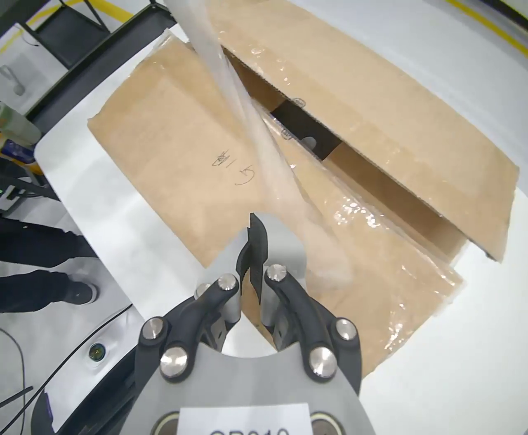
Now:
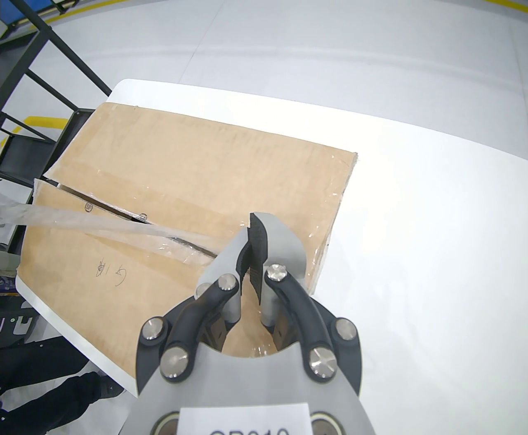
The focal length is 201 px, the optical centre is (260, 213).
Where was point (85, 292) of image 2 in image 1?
[190, 177]
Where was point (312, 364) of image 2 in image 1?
on the gripper
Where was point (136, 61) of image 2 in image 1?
out of view
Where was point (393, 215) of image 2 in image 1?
hidden
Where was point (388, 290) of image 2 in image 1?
hidden
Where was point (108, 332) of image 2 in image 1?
[207, 230]
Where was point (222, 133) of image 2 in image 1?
[399, 83]
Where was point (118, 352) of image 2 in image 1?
[212, 256]
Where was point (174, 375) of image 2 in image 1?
on the gripper
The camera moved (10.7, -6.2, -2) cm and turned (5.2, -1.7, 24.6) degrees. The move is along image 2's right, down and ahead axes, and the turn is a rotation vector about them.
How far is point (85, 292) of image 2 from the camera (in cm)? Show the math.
In image 1: (190, 177)
Lens distortion: too large to triangulate
Depth by eye ≈ 17.5 cm
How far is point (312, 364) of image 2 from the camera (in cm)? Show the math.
In image 1: it moves with the camera, so can't triangulate
Depth by eye ≈ 5.5 cm
